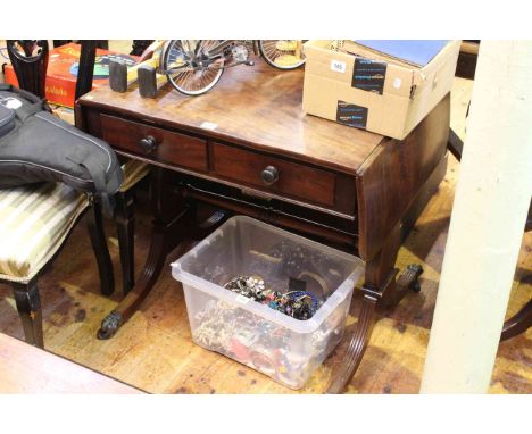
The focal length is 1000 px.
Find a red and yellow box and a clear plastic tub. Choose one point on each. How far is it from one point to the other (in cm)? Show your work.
Red and yellow box: at (69, 72), depth ≈ 302.7 cm
Clear plastic tub: at (256, 318), depth ≈ 268.7 cm
Gap in the image plane ≈ 91.4 cm
Depth gap = 302.7 - 268.7 = 34.0 cm
Total distance = √(gap in the image plane² + depth gap²) = √(91.4² + 34.0²) = 97.5 cm
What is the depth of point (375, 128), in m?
2.40
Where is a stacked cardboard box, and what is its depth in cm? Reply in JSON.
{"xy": [374, 85], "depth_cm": 233.6}
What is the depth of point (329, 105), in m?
2.42
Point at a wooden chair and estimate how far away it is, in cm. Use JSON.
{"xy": [127, 167], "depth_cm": 279.1}
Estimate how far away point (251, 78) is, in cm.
264.9
